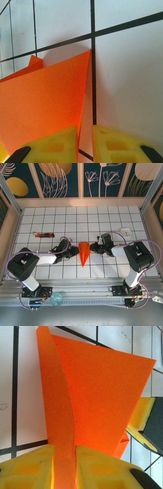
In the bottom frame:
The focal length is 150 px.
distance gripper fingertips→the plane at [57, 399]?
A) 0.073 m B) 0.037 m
B
